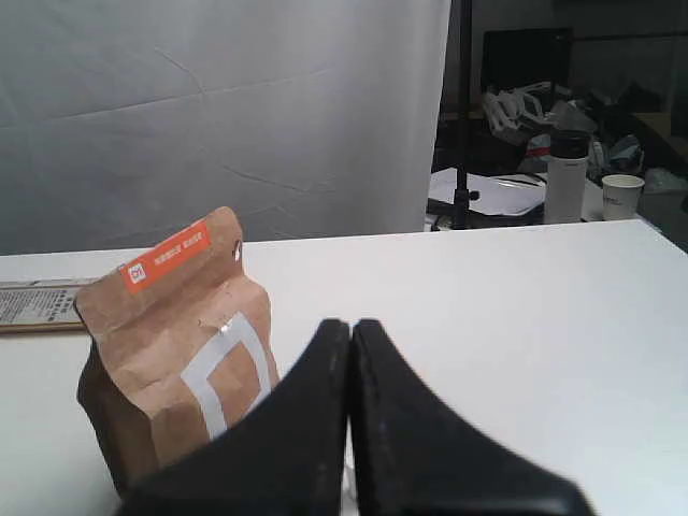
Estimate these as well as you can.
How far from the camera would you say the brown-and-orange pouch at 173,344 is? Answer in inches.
11.9in
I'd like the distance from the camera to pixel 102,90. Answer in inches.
37.1in
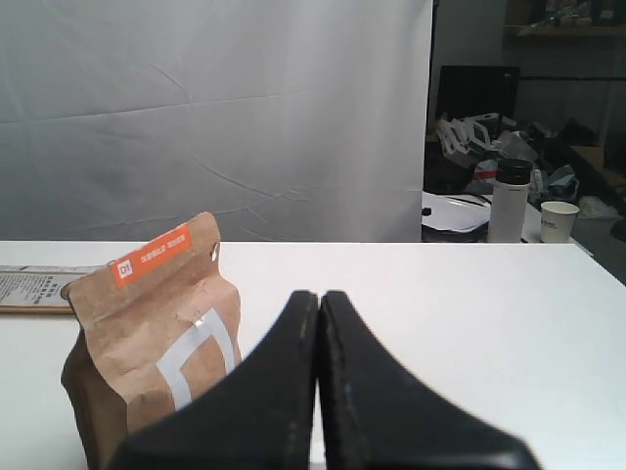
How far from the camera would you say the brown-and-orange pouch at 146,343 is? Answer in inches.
11.6in
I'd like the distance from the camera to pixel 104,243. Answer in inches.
27.9in
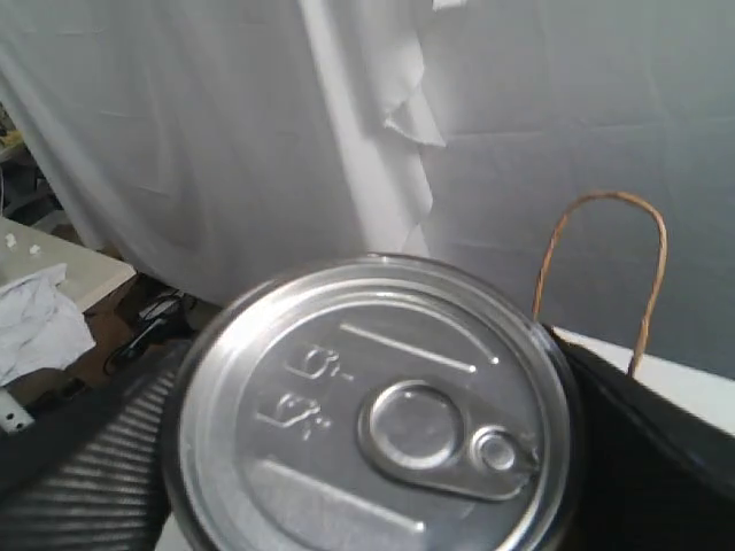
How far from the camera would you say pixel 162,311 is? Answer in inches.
79.2in
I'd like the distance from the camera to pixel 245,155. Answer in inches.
40.5in
